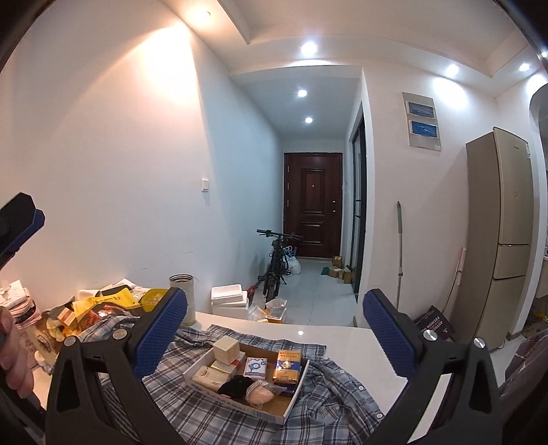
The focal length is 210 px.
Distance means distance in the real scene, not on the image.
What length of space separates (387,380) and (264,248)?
9.293 ft

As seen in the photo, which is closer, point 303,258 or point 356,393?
point 356,393

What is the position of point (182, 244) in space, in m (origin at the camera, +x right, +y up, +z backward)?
(-0.582, -0.103, -1.271)

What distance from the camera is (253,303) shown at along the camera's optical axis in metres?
2.021

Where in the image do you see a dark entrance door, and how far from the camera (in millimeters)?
(312,205), 4157 millimeters

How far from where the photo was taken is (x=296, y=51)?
1.308m

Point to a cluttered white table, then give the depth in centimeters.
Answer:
[346,346], 52.4 centimeters

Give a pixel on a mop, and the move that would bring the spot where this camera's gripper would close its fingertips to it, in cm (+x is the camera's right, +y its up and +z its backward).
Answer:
(400, 253), offset (95.5, -15.3, -124.0)

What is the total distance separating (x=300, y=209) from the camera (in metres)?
4.218

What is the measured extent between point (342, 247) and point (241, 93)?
3.131 meters

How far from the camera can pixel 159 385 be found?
1.073 ft

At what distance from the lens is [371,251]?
4.894ft

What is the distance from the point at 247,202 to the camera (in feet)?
7.778

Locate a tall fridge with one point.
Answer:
(507, 236)

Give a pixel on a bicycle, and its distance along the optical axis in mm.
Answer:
[277,264], 2642 mm

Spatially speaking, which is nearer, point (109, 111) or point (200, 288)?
point (109, 111)

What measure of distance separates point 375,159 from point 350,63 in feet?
3.043

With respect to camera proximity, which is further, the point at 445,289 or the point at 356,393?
the point at 445,289

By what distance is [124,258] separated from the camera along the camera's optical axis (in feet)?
2.653

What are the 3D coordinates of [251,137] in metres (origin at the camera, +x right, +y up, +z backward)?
(-0.256, 1.097, -2.350)

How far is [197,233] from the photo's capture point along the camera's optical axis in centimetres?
143.1

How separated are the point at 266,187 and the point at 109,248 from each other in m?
2.519
